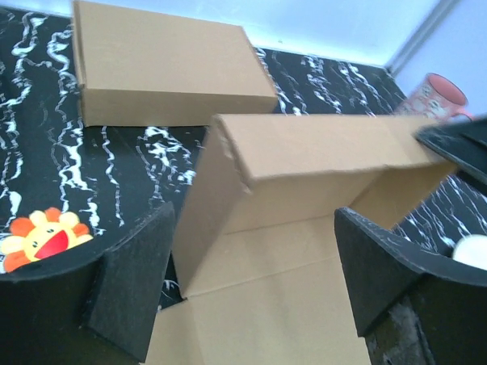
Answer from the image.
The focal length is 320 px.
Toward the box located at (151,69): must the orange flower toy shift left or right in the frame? right
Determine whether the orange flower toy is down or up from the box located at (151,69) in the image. down
